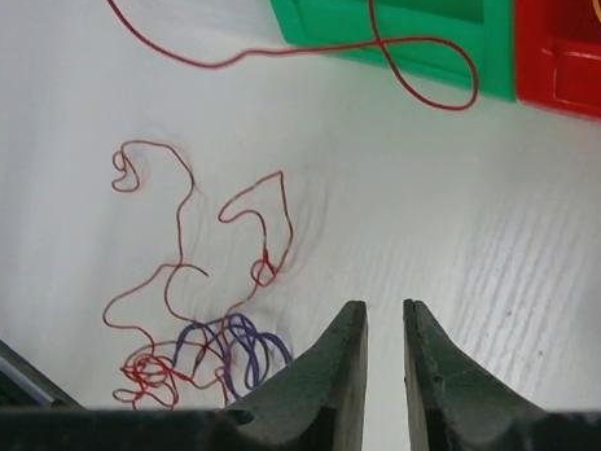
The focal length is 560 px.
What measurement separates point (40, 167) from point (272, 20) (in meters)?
0.278

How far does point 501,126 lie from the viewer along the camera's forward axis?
0.234 meters

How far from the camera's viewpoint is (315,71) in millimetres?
303

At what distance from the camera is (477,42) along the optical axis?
0.199 metres

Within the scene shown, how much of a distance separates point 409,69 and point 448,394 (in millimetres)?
178

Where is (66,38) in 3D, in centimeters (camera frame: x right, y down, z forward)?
(-17.3, -14.1, 46.0)

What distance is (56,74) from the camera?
18.31 inches

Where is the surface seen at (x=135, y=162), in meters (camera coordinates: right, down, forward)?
(-0.107, -0.042, 0.397)

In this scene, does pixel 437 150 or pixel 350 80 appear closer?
pixel 437 150

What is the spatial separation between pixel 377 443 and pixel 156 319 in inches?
6.85

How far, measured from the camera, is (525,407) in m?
0.075

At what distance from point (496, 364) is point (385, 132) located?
0.121 meters

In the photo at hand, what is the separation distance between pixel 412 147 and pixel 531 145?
5.7 cm

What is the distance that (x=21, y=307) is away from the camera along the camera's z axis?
47.8 cm

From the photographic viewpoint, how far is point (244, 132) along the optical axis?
1.093 ft

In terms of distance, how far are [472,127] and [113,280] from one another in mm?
270

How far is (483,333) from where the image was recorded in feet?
0.762

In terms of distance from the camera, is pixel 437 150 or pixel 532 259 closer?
pixel 532 259

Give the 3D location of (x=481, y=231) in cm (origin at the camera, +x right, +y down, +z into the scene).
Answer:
(7.9, 0.2, 23.7)

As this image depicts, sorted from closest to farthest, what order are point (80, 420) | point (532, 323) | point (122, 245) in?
point (80, 420) < point (532, 323) < point (122, 245)

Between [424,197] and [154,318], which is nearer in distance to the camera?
[424,197]

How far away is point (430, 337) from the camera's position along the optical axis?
0.109m

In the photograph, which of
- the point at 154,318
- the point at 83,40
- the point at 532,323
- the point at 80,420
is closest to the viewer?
the point at 80,420
